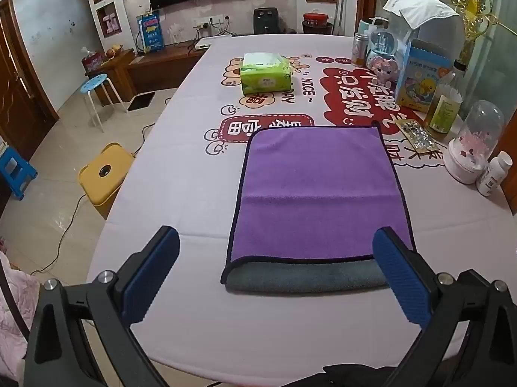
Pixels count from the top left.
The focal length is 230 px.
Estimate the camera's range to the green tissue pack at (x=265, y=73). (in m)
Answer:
0.566 metres
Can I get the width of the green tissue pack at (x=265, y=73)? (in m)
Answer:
0.136 metres
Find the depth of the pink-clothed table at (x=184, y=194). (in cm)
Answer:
40.4 centimetres
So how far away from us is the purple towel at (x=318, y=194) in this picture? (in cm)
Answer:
38.7 centimetres
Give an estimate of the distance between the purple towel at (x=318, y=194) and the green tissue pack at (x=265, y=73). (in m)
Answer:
0.350 metres
